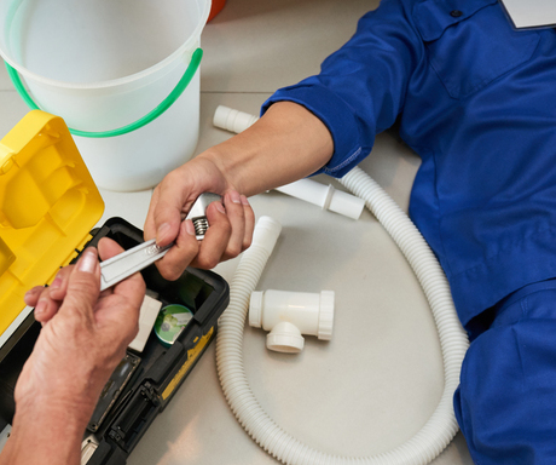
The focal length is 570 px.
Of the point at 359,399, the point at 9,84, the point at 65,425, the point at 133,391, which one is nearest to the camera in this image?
the point at 65,425

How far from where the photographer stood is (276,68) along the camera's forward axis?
4.01 feet

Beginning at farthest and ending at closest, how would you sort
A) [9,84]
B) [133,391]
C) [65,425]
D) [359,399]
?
[9,84], [359,399], [133,391], [65,425]

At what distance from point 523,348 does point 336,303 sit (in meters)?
0.31

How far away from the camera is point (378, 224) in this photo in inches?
41.0

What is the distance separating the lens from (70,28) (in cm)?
99

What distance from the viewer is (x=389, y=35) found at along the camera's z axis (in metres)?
0.93

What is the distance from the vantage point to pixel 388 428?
856 mm

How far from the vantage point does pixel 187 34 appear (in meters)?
0.98

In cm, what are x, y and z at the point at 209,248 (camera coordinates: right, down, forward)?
(-8, 2, 65)

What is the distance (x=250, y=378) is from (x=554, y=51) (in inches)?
26.8

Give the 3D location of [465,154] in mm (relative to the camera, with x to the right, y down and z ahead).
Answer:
(299, -124, 923)

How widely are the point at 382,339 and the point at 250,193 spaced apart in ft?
1.12

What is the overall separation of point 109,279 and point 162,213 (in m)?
0.10

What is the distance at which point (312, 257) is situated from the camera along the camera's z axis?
1001mm

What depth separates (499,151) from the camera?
880mm

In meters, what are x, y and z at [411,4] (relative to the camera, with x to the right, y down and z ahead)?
(0.22, -0.38, 0.97)

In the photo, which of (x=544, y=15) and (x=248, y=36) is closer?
(x=544, y=15)

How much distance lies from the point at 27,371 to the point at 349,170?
588mm

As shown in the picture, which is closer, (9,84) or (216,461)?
(216,461)

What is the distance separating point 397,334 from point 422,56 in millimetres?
452

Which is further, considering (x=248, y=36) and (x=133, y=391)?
(x=248, y=36)

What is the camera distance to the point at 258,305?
88 cm
